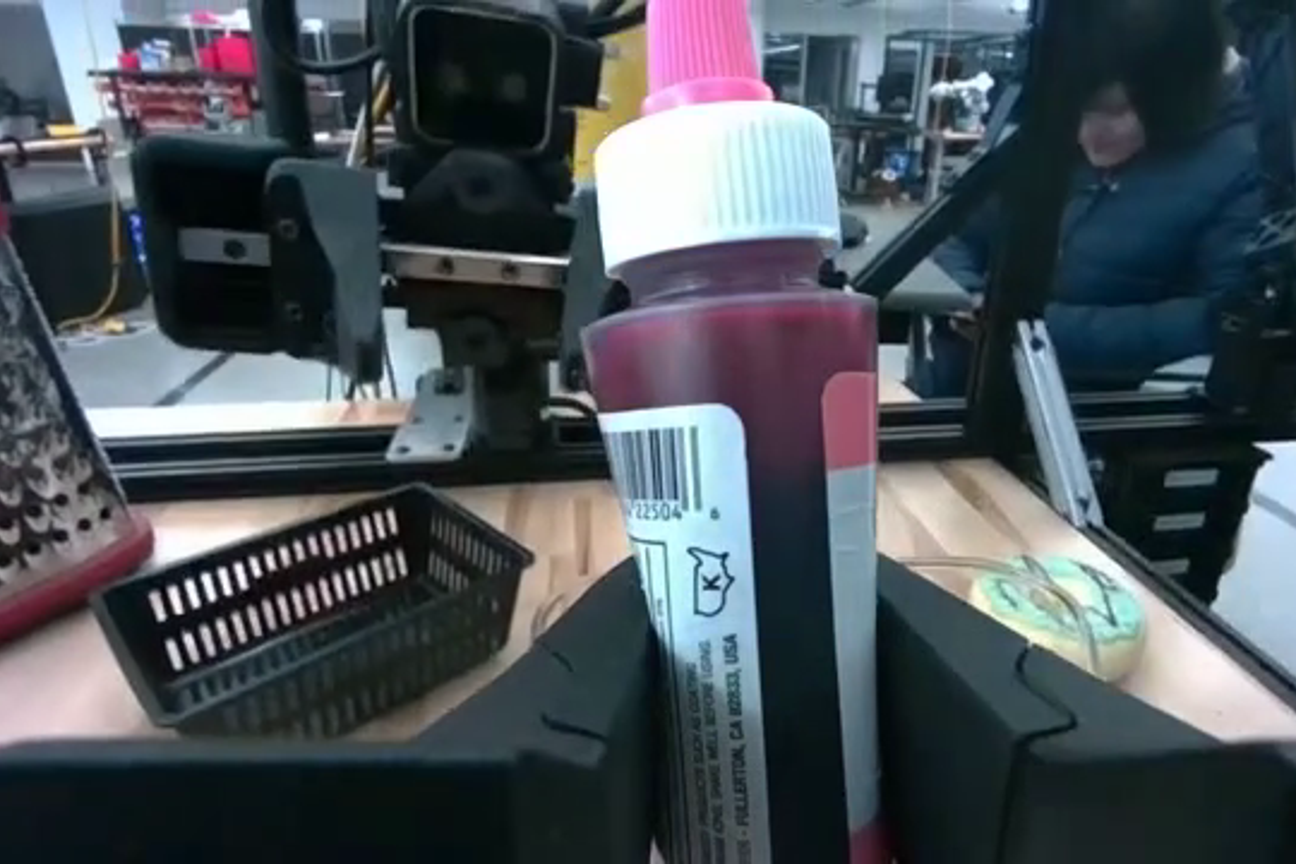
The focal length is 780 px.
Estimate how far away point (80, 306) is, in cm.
348.8
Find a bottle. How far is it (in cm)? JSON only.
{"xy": [735, 361], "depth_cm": 7.3}
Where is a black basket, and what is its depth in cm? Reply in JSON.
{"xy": [296, 632], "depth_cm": 38.2}
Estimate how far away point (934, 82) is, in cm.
415.5
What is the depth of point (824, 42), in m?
4.209
